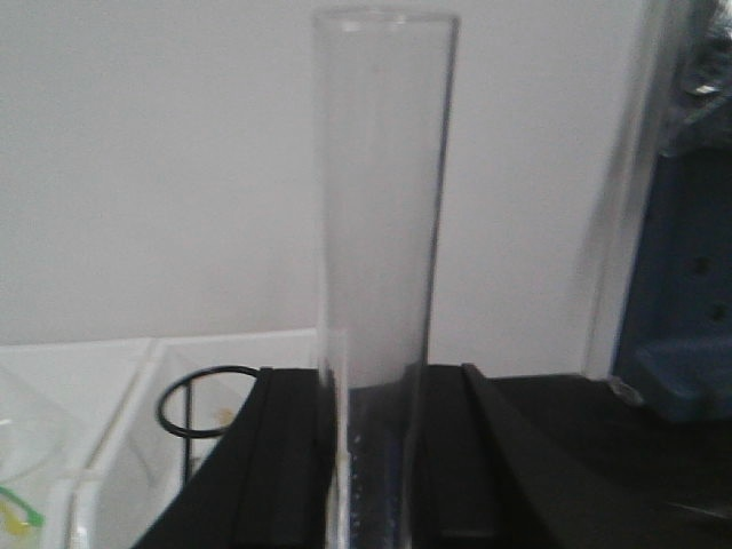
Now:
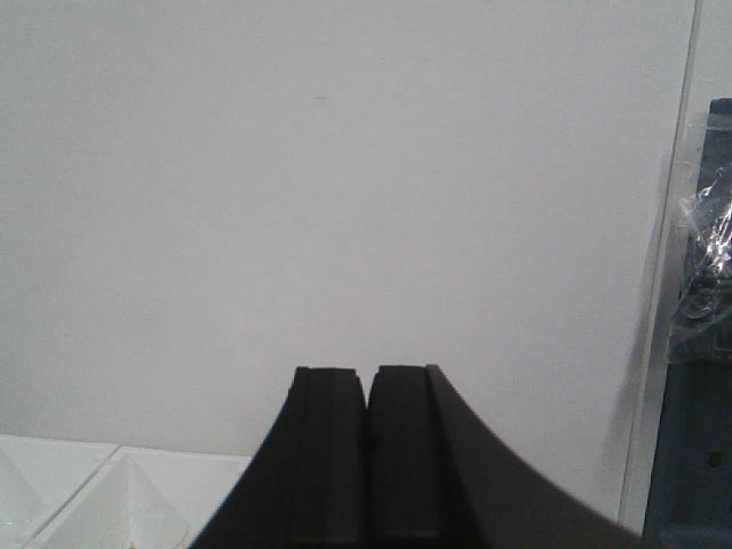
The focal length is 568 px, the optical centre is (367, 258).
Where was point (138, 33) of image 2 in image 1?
out of view
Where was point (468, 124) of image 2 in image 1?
out of view
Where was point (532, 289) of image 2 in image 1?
[493, 84]
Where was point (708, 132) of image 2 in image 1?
out of view
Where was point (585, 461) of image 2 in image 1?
[554, 285]
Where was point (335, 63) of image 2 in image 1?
out of view
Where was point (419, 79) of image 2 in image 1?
out of view
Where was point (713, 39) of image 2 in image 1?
out of view
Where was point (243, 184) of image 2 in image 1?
out of view
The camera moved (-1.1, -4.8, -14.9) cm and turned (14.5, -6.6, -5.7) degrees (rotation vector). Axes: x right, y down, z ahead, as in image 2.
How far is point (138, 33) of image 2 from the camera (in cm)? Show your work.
In image 1: out of view, so can't triangulate
Depth ≈ 65.3 cm
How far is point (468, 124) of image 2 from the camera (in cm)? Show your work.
In image 1: out of view, so can't triangulate
Depth ≈ 64.8 cm
